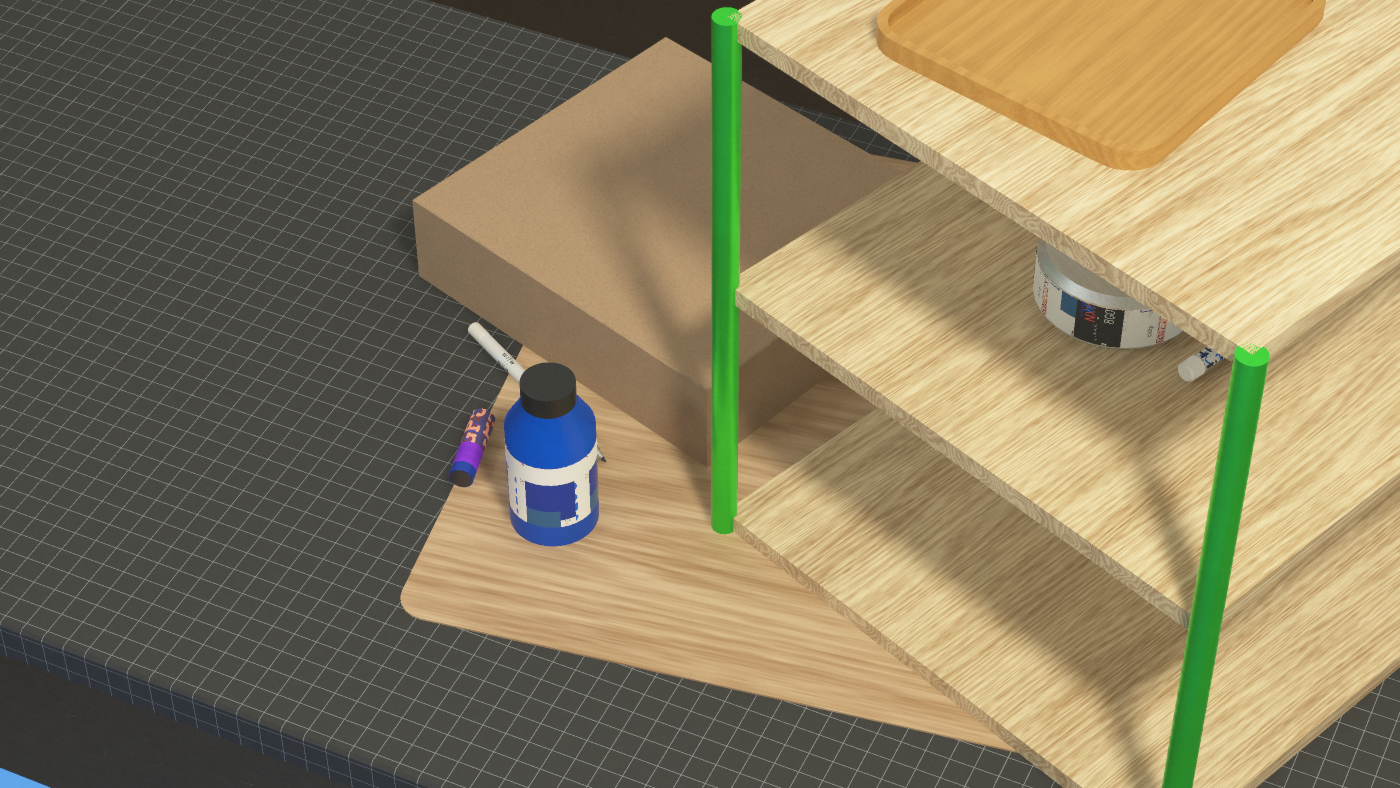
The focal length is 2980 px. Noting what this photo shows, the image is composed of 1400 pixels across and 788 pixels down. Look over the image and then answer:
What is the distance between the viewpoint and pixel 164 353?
1747 mm

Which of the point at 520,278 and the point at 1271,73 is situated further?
the point at 520,278

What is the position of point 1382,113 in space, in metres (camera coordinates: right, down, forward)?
(0.309, -0.127, 1.350)

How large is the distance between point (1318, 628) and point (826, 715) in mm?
266

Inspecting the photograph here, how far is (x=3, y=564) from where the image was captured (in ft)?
5.334

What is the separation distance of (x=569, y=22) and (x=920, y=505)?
195.6 centimetres

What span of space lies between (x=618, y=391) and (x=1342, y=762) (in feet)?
1.494

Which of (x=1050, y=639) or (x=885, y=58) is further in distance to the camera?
(x=1050, y=639)

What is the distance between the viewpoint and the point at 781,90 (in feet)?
11.212

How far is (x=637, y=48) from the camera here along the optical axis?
3.475 meters

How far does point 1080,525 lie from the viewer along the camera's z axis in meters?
1.397

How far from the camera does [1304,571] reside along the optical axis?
5.262 ft

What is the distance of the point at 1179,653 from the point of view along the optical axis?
5.125 feet

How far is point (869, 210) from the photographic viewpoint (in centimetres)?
156.1

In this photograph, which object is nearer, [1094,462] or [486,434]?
[1094,462]

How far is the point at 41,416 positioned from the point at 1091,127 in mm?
679

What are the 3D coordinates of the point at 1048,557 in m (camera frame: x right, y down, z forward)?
(0.188, 0.088, 1.612)
